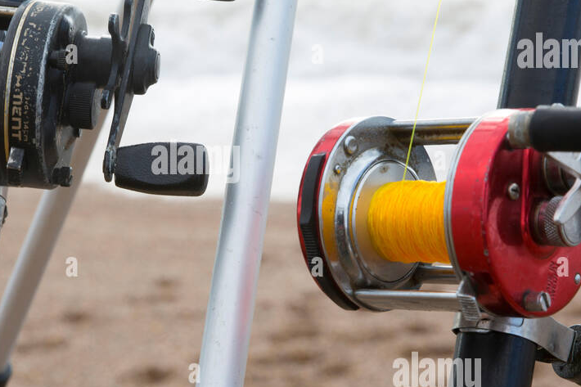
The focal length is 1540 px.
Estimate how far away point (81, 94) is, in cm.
53.1
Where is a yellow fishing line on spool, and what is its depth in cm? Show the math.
Position in the image: (408, 222)
Edge pixels: (396, 181), (421, 261)
Apparent size = sqrt((421 - 396)^2 + (261 - 181)^2) = 84 px
Actual size: about 2.7 cm
Depth = focal length * actual size / apparent size = 1540 * 2.7 / 84 = 49.5 cm
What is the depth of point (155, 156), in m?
0.53
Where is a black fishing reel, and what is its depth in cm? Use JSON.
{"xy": [10, 87], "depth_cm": 51.4}
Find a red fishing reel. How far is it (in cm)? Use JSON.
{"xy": [497, 200], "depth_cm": 45.0}
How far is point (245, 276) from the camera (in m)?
0.51
